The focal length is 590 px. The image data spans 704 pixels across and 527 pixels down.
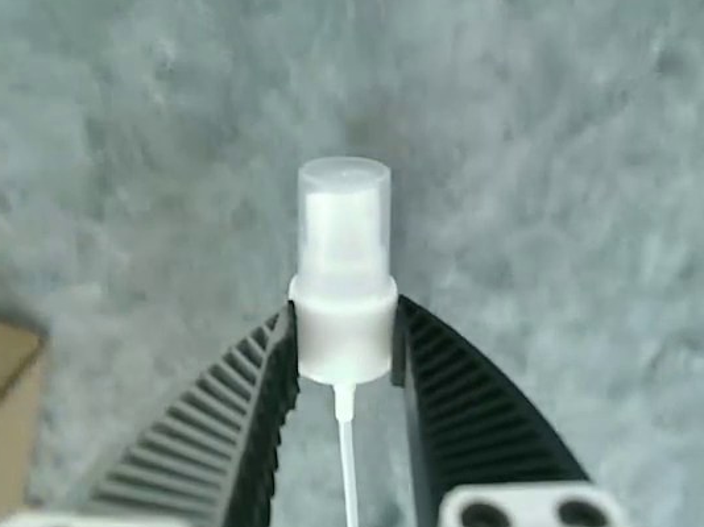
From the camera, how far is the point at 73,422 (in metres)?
0.14

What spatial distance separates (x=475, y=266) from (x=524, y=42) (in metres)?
0.04

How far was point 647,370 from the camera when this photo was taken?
0.426 ft

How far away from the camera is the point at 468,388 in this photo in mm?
99

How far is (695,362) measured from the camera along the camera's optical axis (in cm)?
12.8

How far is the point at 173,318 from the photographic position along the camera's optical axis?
130 millimetres

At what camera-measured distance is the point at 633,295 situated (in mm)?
122

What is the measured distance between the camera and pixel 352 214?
0.349ft

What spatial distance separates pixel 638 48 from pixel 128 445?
0.10 m

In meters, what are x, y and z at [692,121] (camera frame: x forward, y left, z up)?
(0.106, -0.061, 0.025)

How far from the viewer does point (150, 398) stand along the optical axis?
14.0 cm

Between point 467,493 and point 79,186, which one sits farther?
point 79,186

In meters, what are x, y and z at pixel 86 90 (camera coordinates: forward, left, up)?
(0.108, 0.048, 0.031)

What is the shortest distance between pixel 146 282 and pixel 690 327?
0.12 metres

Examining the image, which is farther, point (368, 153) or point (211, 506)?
point (368, 153)

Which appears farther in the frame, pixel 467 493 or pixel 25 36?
pixel 25 36

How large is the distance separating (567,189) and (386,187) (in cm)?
3.5

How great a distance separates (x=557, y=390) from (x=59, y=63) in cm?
12.0

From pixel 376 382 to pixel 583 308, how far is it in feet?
0.16

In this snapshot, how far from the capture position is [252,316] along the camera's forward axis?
5.08 inches

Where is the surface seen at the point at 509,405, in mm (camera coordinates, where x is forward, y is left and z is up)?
(95, -25, -23)
